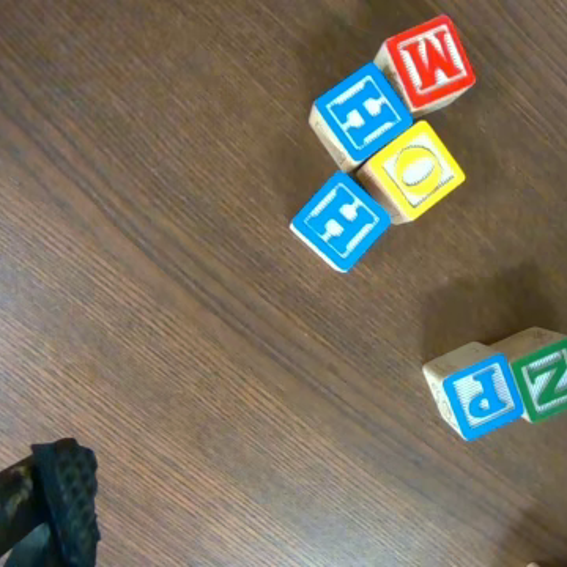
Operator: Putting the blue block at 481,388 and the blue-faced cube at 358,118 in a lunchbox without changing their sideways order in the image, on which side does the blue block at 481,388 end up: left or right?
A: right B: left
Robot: A
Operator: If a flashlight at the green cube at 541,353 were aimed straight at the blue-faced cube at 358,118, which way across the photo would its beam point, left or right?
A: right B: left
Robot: B
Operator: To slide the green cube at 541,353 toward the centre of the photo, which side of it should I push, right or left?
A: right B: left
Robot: A
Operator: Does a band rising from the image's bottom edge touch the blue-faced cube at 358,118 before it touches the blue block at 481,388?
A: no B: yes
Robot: A
